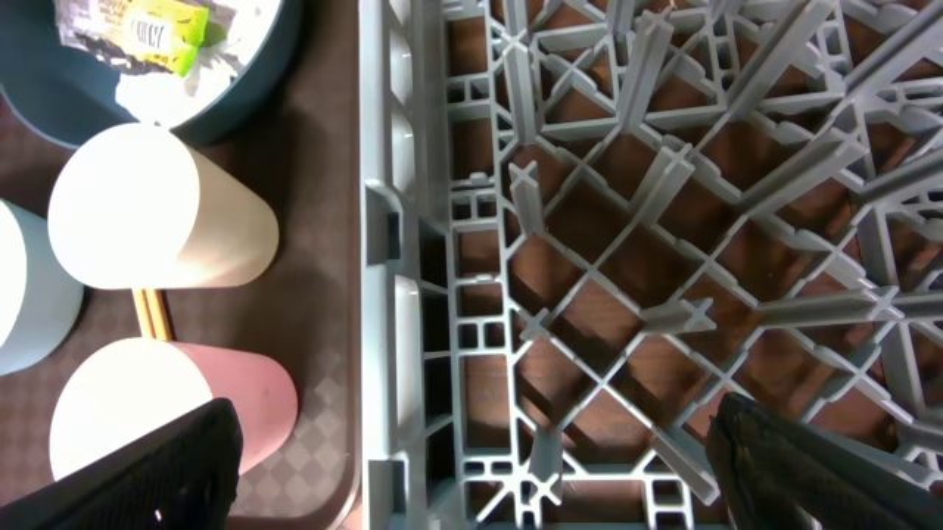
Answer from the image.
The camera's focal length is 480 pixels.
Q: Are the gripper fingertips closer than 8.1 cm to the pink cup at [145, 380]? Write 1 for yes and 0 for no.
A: 0
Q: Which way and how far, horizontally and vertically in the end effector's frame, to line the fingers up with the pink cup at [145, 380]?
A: left 13.0 cm, then down 5.2 cm
